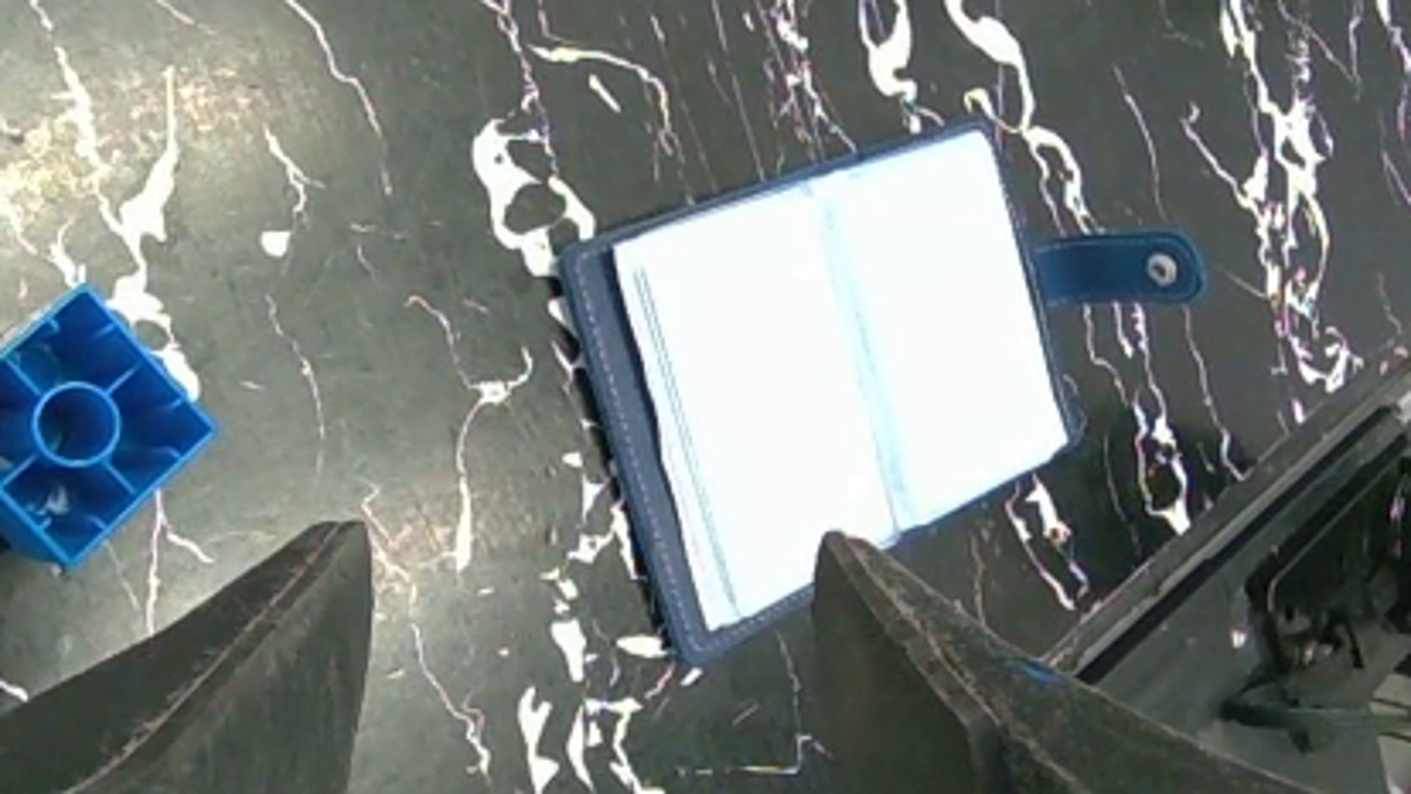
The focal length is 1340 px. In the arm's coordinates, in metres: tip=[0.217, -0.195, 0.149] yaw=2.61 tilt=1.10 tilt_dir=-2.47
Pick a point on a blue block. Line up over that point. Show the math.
Blue block: pixel (66, 431)
Where the gripper would land: (195, 550)
Error right in the picture ≈ -0.033 m
Error up in the picture ≈ 0.019 m
Picture right, in the arm's axes = (cos(yaw), sin(yaw)) = (cos(2.61), sin(2.61)) = (-0.862, 0.507)
Picture up, in the arm's axes = (-sin(yaw), cos(yaw)) = (-0.507, -0.862)
Move = error right · picture right + error up · picture up = -0.033 · (-0.862, 0.507) + 0.019 · (-0.507, -0.862) = (0.019, -0.033) m
Goal = tip + move = (0.217, -0.195) + (0.019, -0.033) = (0.236, -0.228) m
Length of the move = √(0.019² + (-0.033)²) = 0.038 m
Already lined up (within 0.02 m)? 0.038 ≥ 0.02, so no
